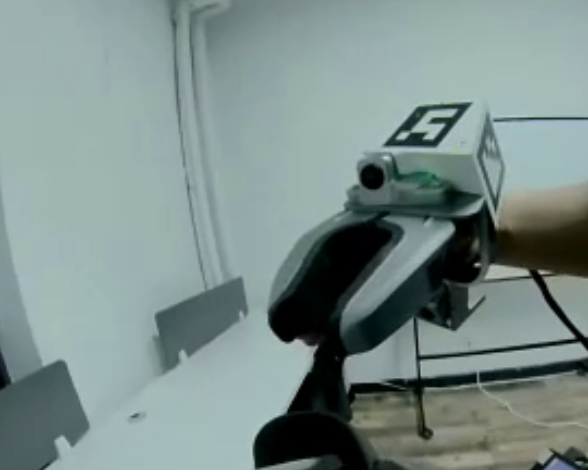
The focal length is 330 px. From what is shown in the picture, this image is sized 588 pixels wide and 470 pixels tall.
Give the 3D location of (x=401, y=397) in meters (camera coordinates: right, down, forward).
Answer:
(0.717, 1.099, 1.960)

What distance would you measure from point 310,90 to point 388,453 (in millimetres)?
2226

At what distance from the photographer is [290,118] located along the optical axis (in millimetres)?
2092

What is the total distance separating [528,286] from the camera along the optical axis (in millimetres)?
1744

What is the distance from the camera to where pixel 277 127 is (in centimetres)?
210.9

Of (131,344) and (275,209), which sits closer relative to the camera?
(131,344)

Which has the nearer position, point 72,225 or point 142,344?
point 72,225

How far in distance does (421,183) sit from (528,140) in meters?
2.05

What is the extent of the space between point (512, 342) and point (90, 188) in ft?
8.09

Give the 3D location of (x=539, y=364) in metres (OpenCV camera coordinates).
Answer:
(1.688, 0.855, 1.753)

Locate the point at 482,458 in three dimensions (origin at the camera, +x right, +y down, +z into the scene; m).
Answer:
(0.934, 1.117, 1.232)

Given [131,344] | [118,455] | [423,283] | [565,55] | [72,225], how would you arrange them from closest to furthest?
[423,283], [118,455], [72,225], [131,344], [565,55]

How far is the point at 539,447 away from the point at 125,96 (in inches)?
105.89

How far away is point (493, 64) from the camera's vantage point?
71.84 inches

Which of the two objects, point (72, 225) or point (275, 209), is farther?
point (275, 209)

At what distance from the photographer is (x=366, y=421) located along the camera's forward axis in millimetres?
1816

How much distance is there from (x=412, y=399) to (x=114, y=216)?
2.01 meters

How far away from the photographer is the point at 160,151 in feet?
5.64

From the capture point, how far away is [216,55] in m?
2.18

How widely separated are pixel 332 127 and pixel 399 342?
4.772 feet

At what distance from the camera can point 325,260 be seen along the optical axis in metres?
0.22

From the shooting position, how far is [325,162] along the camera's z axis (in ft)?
6.76

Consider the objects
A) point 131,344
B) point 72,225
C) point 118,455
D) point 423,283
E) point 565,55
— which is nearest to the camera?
point 423,283
